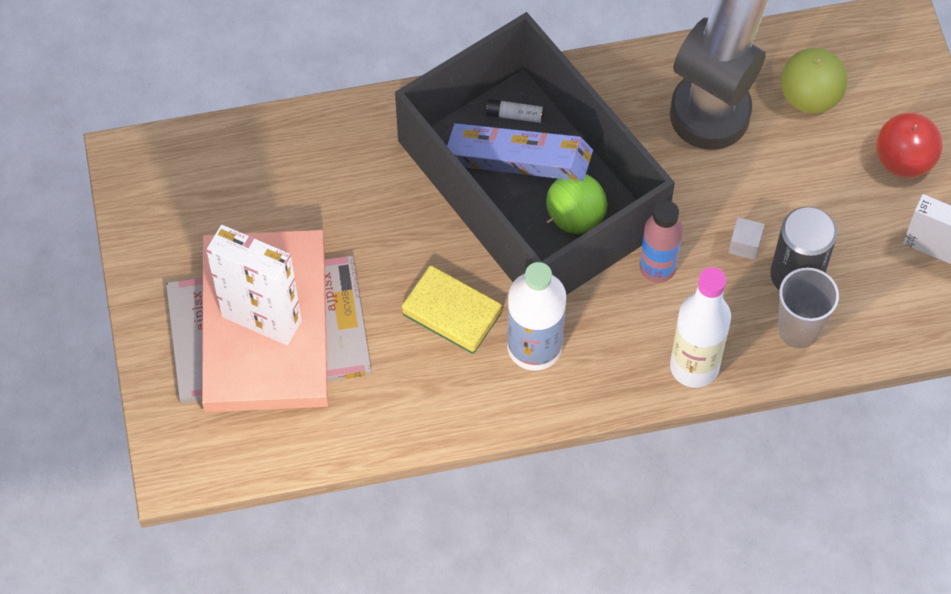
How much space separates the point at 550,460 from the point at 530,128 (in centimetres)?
76.1

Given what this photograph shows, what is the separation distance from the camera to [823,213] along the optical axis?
2663mm

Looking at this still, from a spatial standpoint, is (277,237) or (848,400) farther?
(848,400)

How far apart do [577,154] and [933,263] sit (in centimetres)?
46.6

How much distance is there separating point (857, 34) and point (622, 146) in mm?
394

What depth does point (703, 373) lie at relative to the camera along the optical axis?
2.660m

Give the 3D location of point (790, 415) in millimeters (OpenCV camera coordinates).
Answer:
(490, 184, 3485)

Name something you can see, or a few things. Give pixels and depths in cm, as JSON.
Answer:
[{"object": "bottle", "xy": [701, 332], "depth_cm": 256.6}, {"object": "cup", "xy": [805, 306], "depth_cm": 272.1}]

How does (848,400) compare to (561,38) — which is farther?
(561,38)

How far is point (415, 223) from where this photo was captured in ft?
9.175

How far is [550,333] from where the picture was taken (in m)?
2.622

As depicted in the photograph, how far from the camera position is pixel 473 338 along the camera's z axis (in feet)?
8.854

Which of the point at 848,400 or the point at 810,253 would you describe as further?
the point at 848,400

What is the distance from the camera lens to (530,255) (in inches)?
104.01

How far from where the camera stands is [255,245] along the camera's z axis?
2536mm

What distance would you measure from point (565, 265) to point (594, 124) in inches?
8.37

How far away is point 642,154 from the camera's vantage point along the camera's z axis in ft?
8.873

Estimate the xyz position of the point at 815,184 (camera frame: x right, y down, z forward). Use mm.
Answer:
(428, -142, 2820)
